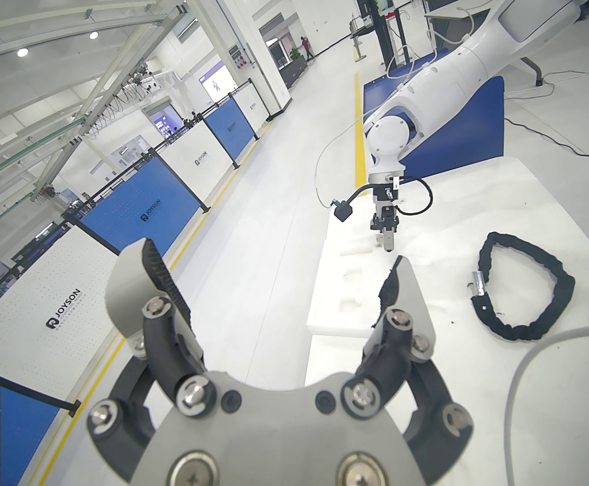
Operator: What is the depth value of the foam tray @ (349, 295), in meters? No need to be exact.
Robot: 0.55 m
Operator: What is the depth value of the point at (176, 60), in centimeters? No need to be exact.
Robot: 589 cm
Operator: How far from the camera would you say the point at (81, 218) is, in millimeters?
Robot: 2199 mm
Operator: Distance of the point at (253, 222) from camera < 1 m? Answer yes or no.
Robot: no
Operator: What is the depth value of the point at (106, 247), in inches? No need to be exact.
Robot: 93 in
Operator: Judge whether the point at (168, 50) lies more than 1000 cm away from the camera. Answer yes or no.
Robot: no
